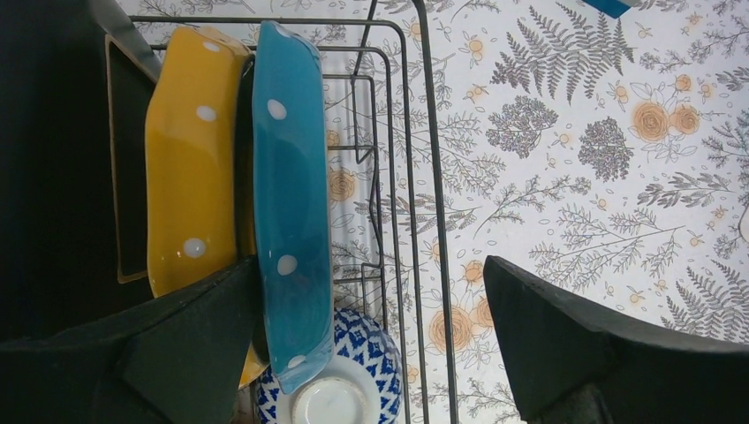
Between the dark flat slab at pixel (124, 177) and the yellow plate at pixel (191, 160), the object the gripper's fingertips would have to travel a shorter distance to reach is the yellow plate.
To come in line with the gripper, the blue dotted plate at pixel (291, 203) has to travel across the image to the right.
